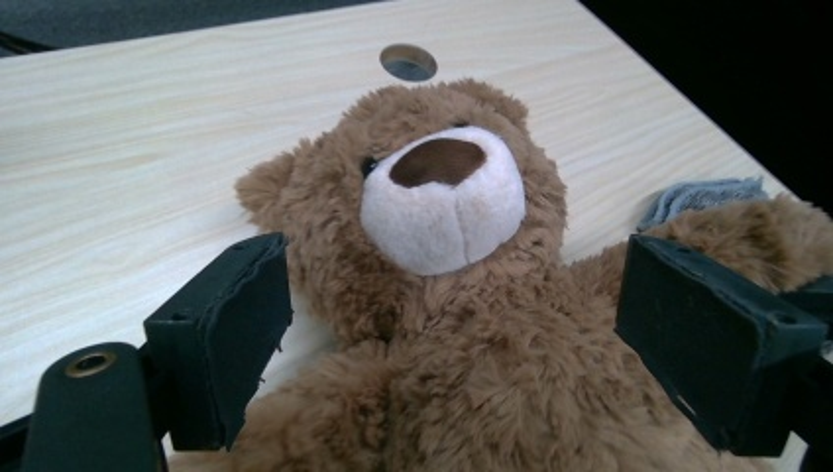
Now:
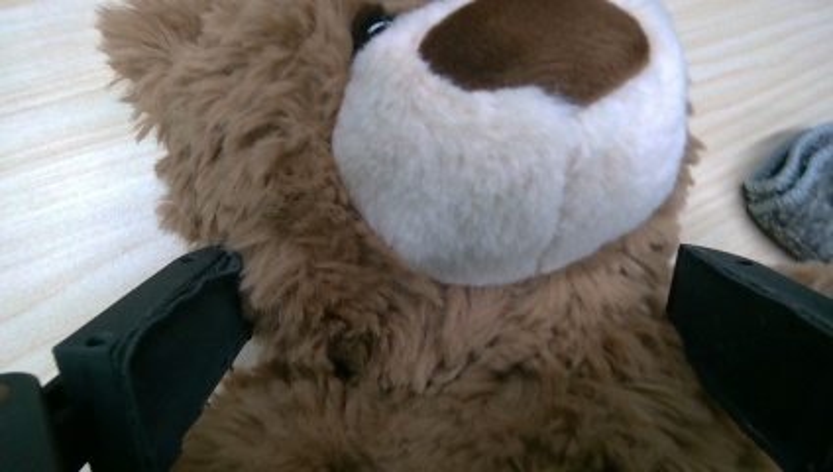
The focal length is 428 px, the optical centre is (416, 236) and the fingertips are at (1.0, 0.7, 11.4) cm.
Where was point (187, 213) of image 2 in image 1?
[297, 266]
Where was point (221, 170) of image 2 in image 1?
[312, 241]
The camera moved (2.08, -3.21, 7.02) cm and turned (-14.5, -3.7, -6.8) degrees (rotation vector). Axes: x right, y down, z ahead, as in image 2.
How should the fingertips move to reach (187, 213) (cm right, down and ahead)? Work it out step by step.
In image 1: (297, 266)
Lens distortion: small
With the camera's turn undone = (297, 266) rotated by (14.5, 3.7, 6.8) degrees = (328, 145)
Shift in x = 328 - 187 = 141 px
Pixels from centre = 328 - 416 = -88 px
Depth = (focal length * move right - pixels from centre * move ahead) / shift = (428 * 2.08 - (-88) * 7.02) / 141 = (890.24 - (-617.76)) / 141 = 1508 / 141 = 10.7 cm
Right of the camera = (x - centre x) * depth / focal length = (187 - 416) * 10.7 / 428 = -5.7 cm
Down from the camera = (y - centre y) * depth / focal length = (213 - 236) * 10.7 / 428 = -0.6 cm
Offset = (right, down, depth) - fingertips = (-5.7, -0.6, 10.7) - (1.0, 0.7, 11.4) = (-6.7, -1.3, -0.7) cm
Would the fingertips close on that exact spot? no
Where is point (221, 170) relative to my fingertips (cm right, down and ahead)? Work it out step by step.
In image 1: (312, 241)
Lens distortion: small
With the camera's turn undone = (312, 241) rotated by (14.5, 3.7, 6.8) degrees = (345, 120)
Shift in x = 345 - 221 = 124 px
Pixels from centre = 345 - 416 = -71 px
Depth = (focal length * move right - pixels from centre * move ahead) / shift = (428 * 2.08 - (-71) * 7.02) / 124 = (890.24 - (-498.42)) / 124 = 1388.66 / 124 = 11.2 cm
Right of the camera = (x - centre x) * depth / focal length = (221 - 416) * 11.2 / 428 = -5.1 cm
Down from the camera = (y - centre y) * depth / focal length = (170 - 236) * 11.2 / 428 = -1.7 cm
Offset = (right, down, depth) - fingertips = (-5.1, -1.7, 11.2) - (1.0, 0.7, 11.4) = (-6.1, -2.4, -0.2) cm
Would the fingertips close on that exact spot? no
